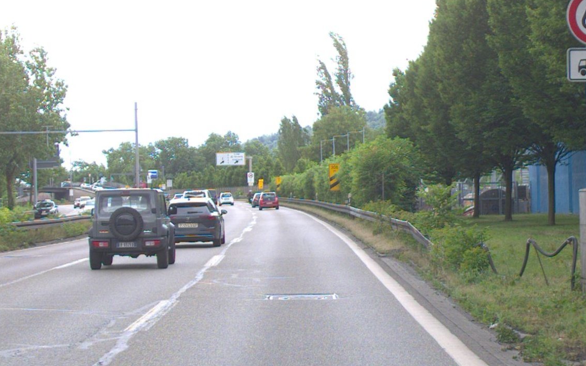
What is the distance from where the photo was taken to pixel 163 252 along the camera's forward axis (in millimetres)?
36402

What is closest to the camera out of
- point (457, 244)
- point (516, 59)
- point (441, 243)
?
point (457, 244)

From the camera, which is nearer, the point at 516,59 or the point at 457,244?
the point at 457,244

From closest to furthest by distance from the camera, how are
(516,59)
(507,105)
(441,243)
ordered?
(441,243) < (516,59) < (507,105)

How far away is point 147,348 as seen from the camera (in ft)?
59.1

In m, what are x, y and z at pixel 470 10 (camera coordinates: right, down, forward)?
(6.65, -6.41, 66.75)

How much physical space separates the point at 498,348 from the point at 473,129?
169 feet

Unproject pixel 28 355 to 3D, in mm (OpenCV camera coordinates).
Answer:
(-2557, 1659, 17238)

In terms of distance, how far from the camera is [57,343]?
18.7m

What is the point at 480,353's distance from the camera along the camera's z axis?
692 inches

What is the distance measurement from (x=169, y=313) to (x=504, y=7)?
33575 millimetres

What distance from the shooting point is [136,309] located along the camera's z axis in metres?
24.6

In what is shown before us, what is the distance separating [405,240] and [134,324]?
23.8 meters

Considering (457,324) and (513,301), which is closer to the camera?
(457,324)

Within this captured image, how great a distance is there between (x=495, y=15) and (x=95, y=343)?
4850cm

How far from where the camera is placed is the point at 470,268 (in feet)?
97.6

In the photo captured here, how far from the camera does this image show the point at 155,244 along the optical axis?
36.0m

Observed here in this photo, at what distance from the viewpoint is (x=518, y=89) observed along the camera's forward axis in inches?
2566

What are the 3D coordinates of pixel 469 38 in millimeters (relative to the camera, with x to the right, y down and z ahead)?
(6611, -5383, 66847)

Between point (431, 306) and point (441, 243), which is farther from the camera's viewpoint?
point (441, 243)

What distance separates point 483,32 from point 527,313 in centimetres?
4522

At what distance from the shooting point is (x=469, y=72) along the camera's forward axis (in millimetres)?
67335

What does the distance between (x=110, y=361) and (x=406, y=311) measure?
779 cm
